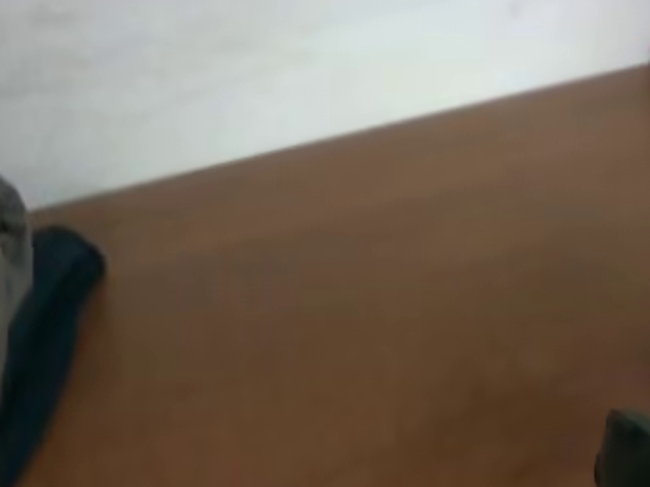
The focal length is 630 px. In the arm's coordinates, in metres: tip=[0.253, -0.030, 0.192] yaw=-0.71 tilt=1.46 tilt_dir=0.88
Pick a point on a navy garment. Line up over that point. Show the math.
Navy garment: at (66, 255)
Where the gripper would land: below the image
Gap right in the image ≈ -0.194 m
Gap up in the image ≈ 0.308 m
Image right, in the arm's axes = (cos(yaw), sin(yaw)) = (cos(-0.71), sin(-0.71)) = (0.758, -0.652)
Image up, in the arm's axes = (-sin(yaw), cos(yaw)) = (0.652, 0.758)
Move = gap right · image right + gap up · image up = -0.194 · (0.758, -0.652) + 0.308 · (0.652, 0.758) = (0.054, 0.360) m
Goal = tip + move = (0.253, -0.030) + (0.054, 0.360) = (0.307, 0.330) m
Length of the move = √(0.054² + 0.360²) = 0.364 m
Lined up already (within 0.02 m)? 0.364 ≥ 0.02, so no
